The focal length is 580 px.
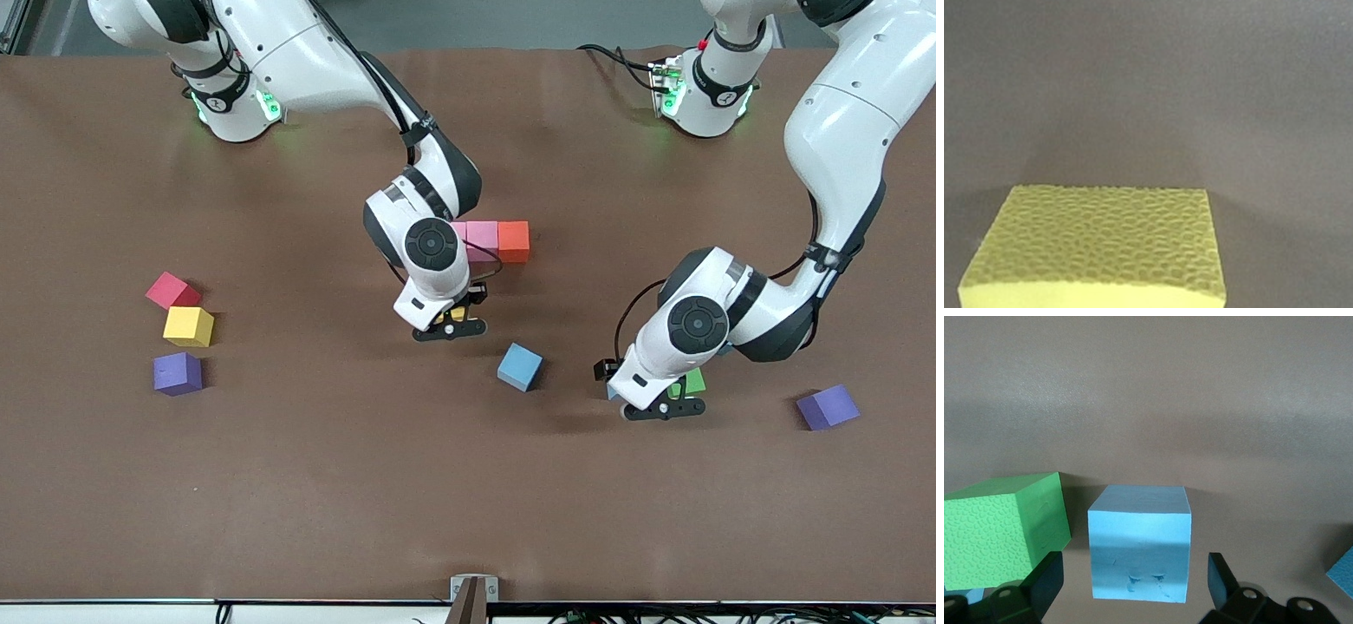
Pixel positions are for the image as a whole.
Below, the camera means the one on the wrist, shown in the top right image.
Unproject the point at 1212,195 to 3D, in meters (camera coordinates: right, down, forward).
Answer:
(0.020, 0.013, 0.184)

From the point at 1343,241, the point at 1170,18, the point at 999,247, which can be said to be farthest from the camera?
the point at 1343,241

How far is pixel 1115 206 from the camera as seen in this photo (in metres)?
0.17

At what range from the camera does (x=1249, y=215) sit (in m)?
0.18

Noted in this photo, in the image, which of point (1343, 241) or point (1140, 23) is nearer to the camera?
point (1140, 23)

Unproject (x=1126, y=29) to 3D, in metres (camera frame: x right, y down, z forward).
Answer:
(-0.007, -0.037, 0.168)

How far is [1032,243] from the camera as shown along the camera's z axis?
0.14 meters

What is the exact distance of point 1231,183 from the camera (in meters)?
0.18

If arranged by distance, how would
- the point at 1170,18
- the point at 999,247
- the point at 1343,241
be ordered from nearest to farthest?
1. the point at 999,247
2. the point at 1170,18
3. the point at 1343,241

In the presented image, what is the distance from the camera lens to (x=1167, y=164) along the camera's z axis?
0.592 ft

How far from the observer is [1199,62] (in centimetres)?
17.1

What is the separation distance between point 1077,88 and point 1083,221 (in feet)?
0.14

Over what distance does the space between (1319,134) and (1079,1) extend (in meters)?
0.08

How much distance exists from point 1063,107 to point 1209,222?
2.20 inches

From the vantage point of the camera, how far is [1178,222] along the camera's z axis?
0.519 feet

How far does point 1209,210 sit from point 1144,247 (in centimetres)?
4.8

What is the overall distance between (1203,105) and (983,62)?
0.07 meters

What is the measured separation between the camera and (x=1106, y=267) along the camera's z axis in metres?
0.13

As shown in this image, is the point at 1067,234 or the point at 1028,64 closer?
the point at 1067,234

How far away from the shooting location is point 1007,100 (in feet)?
0.57

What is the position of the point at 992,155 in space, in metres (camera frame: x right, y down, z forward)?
(-0.049, 0.000, 0.180)

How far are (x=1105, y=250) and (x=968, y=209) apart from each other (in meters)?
0.07

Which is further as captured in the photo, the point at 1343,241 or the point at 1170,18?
the point at 1343,241
